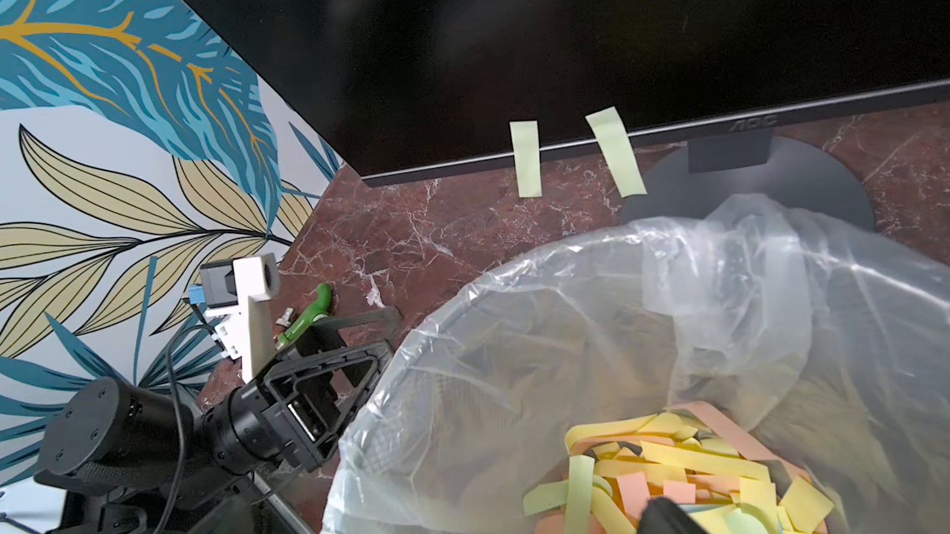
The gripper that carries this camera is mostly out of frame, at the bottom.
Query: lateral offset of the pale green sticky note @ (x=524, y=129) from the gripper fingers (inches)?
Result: 2.2 in right
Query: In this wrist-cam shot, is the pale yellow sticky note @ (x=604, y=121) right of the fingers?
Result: Yes
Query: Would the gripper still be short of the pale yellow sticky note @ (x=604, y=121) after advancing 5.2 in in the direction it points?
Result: Yes
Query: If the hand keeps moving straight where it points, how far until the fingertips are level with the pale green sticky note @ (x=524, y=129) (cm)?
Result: 25.7 cm
